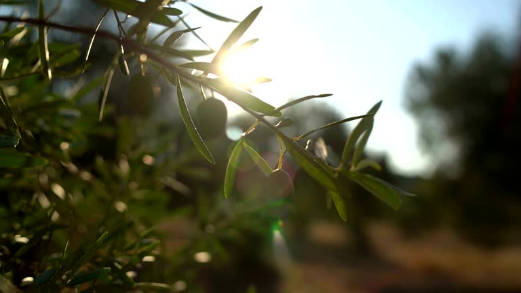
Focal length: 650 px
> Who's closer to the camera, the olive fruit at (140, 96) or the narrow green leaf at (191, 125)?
narrow green leaf
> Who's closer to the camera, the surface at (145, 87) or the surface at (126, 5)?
surface at (126, 5)
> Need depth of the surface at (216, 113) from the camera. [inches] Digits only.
12.7
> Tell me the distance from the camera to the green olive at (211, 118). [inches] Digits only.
12.8
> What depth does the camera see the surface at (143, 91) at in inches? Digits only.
14.2
